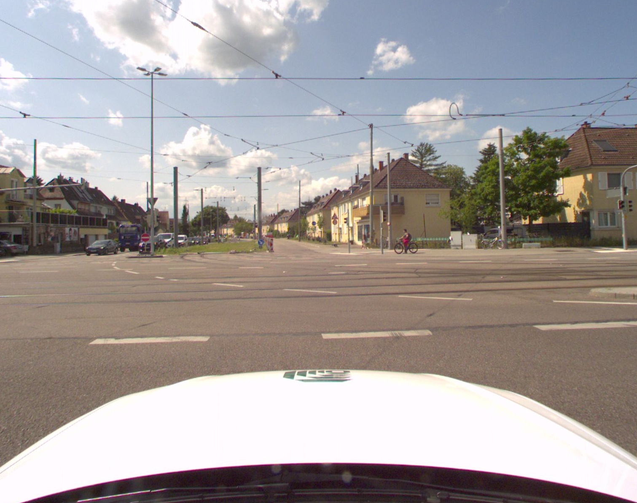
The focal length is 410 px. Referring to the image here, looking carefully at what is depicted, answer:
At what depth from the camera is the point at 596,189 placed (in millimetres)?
30857

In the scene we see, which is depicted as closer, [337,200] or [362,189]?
[362,189]

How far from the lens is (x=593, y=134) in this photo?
3433cm

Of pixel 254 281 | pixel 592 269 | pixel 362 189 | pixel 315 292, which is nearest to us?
pixel 315 292

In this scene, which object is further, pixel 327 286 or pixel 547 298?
pixel 327 286

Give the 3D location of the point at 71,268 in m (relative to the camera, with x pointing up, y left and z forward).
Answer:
(-0.73, 11.53, 18.96)

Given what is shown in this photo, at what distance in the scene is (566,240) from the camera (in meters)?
30.0

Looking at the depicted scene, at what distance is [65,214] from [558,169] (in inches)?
2341

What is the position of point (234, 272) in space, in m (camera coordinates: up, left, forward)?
(-0.72, 3.11, 15.17)

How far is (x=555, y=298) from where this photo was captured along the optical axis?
8.16 m

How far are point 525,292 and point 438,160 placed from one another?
2676 inches

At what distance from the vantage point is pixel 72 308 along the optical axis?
833cm

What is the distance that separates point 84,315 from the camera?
7.38m

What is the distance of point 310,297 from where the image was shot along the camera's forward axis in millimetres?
9140

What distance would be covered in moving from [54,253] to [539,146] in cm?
4616

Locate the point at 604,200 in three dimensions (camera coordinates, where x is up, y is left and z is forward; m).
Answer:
(3.89, -21.50, 30.98)

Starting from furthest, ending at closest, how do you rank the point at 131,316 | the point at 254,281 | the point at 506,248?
the point at 506,248
the point at 254,281
the point at 131,316

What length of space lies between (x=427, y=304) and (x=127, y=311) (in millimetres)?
5629

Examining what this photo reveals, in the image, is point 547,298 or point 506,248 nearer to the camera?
point 547,298

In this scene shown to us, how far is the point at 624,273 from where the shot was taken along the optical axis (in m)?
12.4

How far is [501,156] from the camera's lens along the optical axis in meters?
30.3

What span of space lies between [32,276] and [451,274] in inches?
590

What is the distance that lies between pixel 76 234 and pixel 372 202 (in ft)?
117
